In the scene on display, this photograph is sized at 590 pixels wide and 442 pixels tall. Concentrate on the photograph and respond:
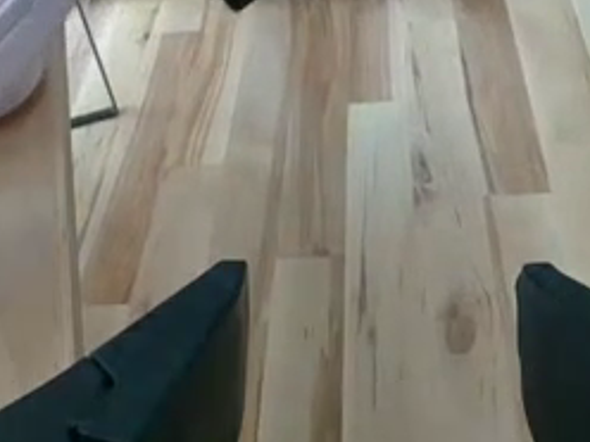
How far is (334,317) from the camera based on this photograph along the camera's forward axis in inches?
18.07

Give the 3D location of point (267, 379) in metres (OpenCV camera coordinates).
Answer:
(-0.015, 0.088, 0.439)

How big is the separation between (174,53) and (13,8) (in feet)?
1.44

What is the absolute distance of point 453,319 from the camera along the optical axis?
447 mm

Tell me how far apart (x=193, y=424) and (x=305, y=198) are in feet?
1.47

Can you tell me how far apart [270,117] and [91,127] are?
0.14 m

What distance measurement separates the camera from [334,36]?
0.65 meters

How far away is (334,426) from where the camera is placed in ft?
1.36

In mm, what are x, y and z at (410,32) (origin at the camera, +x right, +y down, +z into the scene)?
(98, -160, 640)

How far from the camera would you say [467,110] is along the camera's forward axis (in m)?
0.56

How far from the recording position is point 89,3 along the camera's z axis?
29.18 inches

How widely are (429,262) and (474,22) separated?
0.26 m

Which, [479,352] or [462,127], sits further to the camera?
[462,127]

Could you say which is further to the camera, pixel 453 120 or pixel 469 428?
pixel 453 120

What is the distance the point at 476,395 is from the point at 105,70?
42.4 cm

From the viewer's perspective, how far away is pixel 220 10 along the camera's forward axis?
70.0 cm

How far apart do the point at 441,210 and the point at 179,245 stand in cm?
17.4

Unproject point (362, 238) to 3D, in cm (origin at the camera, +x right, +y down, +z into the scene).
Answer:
(4.4, 1.1, 49.6)

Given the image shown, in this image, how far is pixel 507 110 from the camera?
556 mm

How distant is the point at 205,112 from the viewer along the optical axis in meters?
0.60

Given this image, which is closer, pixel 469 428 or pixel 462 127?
pixel 469 428
